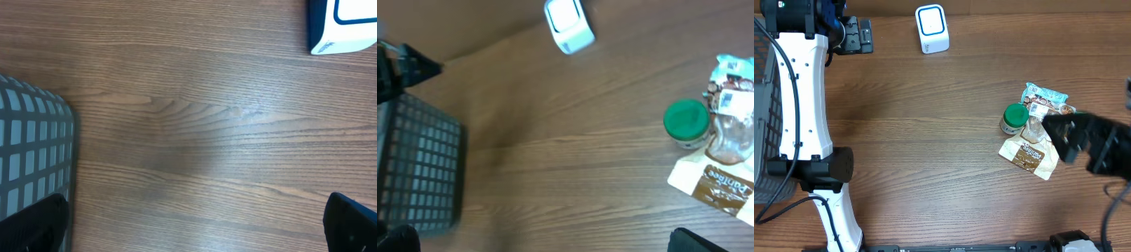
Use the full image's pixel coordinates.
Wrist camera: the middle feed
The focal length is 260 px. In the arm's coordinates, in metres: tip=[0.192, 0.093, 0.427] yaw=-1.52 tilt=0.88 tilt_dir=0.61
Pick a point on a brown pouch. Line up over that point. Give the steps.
Brown pouch: pixel (725, 187)
Spot straight below the gripper: (682, 224)
Error right in the picture ≈ 0.071 m
Error up in the picture ≈ 0.057 m
Picture right, in the arm's axes = (cos(yaw), sin(yaw)) = (cos(-1.52), sin(-1.52)) = (0.051, -0.999)
Picture up, in the arm's axes = (-sin(yaw), cos(yaw)) = (0.999, 0.051)
Move = error right × picture right + error up × picture up = 0.071 × (0.051, -0.999) + 0.057 × (0.999, 0.051) = (0.061, -0.068) m
New position = tip + move = (0.192, 0.093) + (0.061, -0.068) = (0.253, 0.025) m
Distance to move = √(0.061² + (-0.068)²) = 0.091 m
Lined up before moving (within 0.02 m)? 0.091 ≥ 0.02, so no
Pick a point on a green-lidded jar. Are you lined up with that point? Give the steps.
Green-lidded jar: pixel (686, 122)
Spot straight below the gripper: (682, 224)
Error right in the picture ≈ 0.033 m
Error up in the picture ≈ 0.156 m
Picture right, in the arm's axes = (cos(yaw), sin(yaw)) = (cos(-1.52), sin(-1.52)) = (0.051, -0.999)
Picture up, in the arm's axes = (-sin(yaw), cos(yaw)) = (0.999, 0.051)
Move = error right × picture right + error up × picture up = 0.033 × (0.051, -0.999) + 0.156 × (0.999, 0.051) = (0.158, -0.025) m
New position = tip + move = (0.192, 0.093) + (0.158, -0.025) = (0.350, 0.068) m
Distance to move = √(0.158² + (-0.025)²) = 0.160 m
Lined up (within 0.02 m)? 0.160 ≥ 0.02, so no
